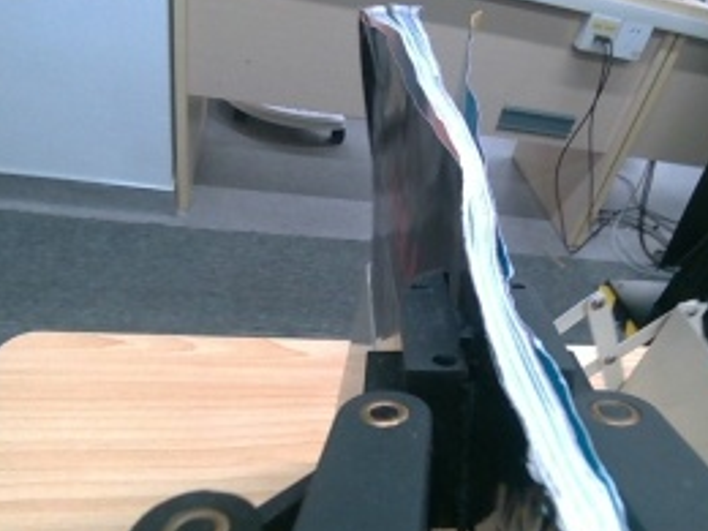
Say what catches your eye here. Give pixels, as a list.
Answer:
- magazine [442, 189]

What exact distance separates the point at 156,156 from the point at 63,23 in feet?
1.13

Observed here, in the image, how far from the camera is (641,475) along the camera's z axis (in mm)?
58

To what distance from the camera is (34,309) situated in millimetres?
1307

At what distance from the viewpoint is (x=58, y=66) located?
4.490 ft

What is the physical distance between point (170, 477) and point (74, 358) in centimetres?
12.3

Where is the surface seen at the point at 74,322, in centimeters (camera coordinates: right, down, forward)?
(-58.8, 12.2, 129.5)

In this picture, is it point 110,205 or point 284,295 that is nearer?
point 284,295

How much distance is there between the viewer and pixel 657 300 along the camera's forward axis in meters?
1.69

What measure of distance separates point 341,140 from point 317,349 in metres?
1.73

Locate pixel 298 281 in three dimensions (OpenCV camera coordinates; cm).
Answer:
(-13.6, 4.2, 149.9)

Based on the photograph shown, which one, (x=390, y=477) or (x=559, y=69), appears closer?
(x=390, y=477)

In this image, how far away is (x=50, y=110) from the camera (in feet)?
4.70

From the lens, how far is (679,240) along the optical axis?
170.2cm

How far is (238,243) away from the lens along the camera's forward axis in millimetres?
1573

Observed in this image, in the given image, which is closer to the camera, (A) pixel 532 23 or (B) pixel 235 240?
(A) pixel 532 23

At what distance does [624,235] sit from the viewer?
1.99m

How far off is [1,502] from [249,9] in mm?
1206
